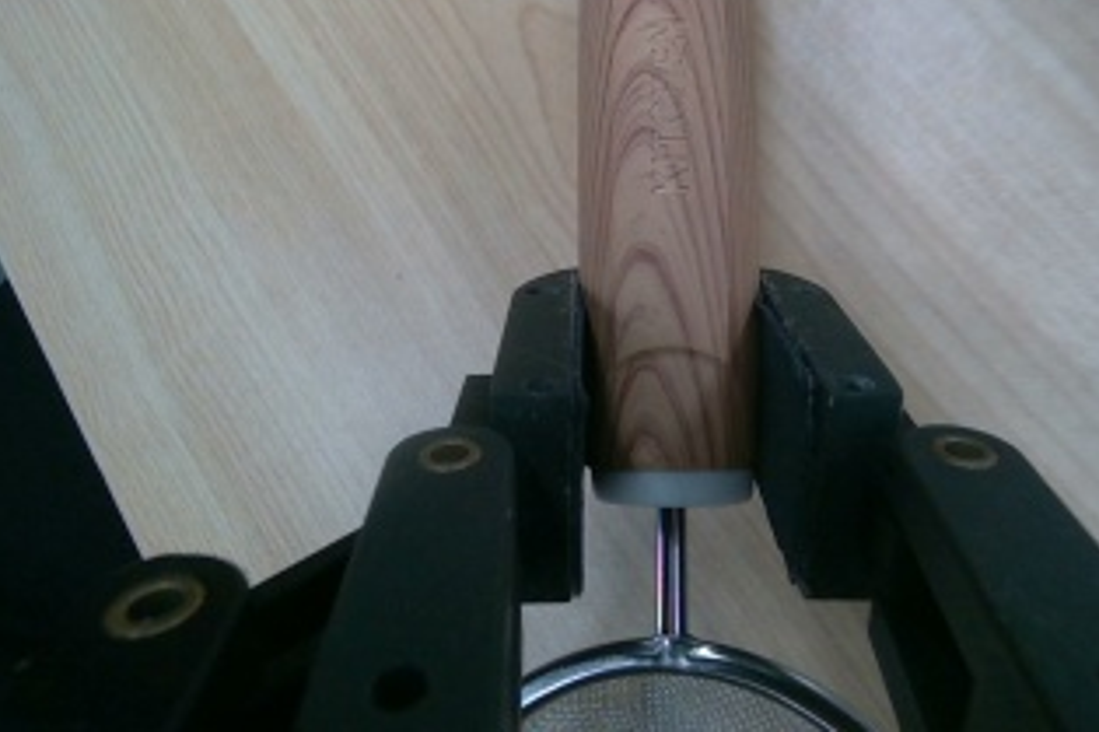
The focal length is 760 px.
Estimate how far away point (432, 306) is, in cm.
13.5
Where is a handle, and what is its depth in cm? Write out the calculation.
Pixel: (666, 267)
Endpoints: (582, 199), (754, 199)
Apparent size = 754 - 582 = 172 px
True size ~ 2.1 cm
Depth = focal length * true size / apparent size = 760 * 2.1 / 172 = 9.3 cm
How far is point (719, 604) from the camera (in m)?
0.12
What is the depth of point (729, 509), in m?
0.11
